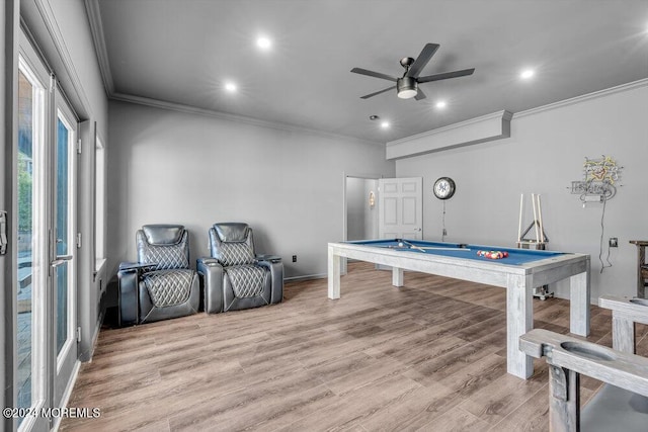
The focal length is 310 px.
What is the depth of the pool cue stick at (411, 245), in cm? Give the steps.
Edges: (400, 241), (425, 251)
True span ≈ 36.4 cm
Span in the image = √((425 - 400)² + (251 - 241)²) = 27 px
Depth = focal length × true span / span in the image = 310 × 36.4 / 27 = 417.9 cm
